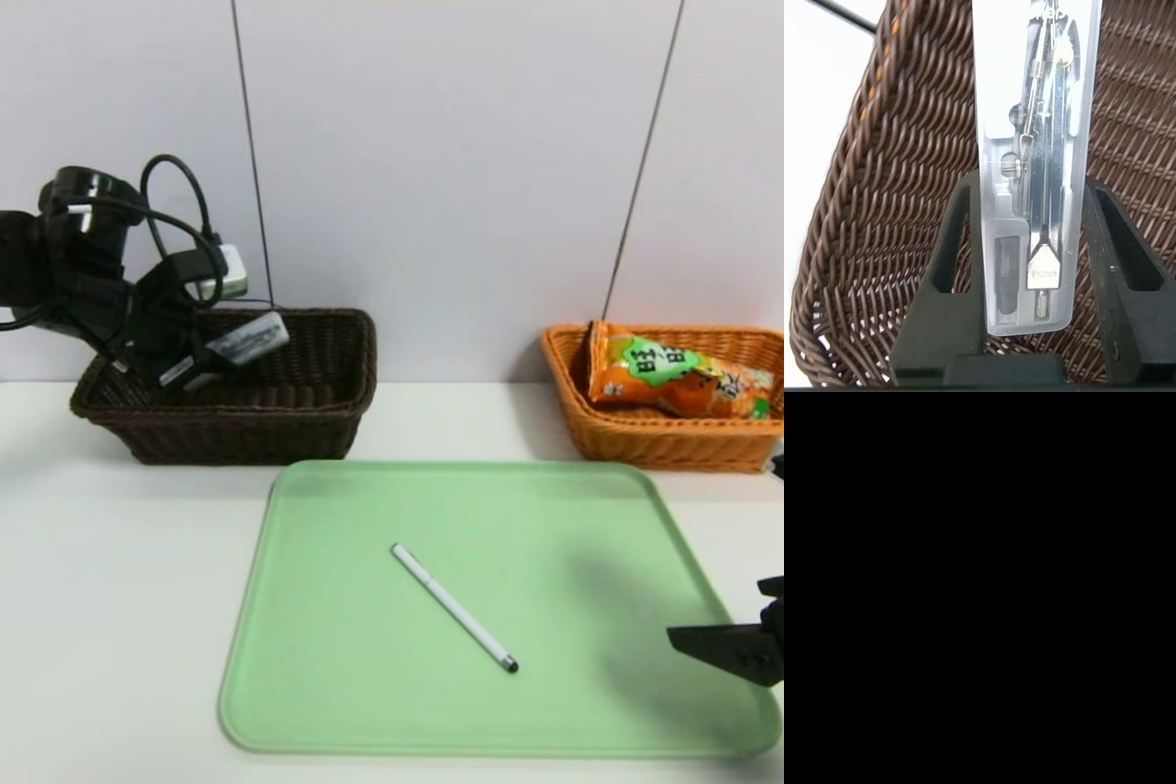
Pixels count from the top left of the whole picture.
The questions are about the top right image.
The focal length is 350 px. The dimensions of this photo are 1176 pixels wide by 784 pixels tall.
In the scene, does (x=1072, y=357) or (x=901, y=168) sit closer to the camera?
(x=901, y=168)

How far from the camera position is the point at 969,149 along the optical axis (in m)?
0.212

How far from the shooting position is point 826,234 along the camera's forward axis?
0.564 ft

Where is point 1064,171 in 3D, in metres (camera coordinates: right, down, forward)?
(0.036, -0.011, 0.148)

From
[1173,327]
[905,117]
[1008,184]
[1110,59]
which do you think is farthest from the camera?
[1110,59]

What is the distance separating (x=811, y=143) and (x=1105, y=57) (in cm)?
19.4

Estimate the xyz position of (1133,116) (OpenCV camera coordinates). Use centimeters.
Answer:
(8.9, -4.6, 19.6)

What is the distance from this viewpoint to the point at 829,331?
18.9 centimetres

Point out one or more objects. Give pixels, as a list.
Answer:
- clear compass case (1033, 164)

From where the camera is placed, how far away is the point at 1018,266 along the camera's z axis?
0.161 meters

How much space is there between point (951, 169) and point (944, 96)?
0.147 feet

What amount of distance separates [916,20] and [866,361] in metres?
0.169

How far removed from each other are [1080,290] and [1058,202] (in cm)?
8.0

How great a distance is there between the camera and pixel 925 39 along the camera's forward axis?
0.162m

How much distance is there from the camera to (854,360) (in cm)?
18.6

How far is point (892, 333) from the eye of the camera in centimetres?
20.6

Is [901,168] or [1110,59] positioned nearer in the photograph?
[901,168]

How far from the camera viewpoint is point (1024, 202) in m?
0.151
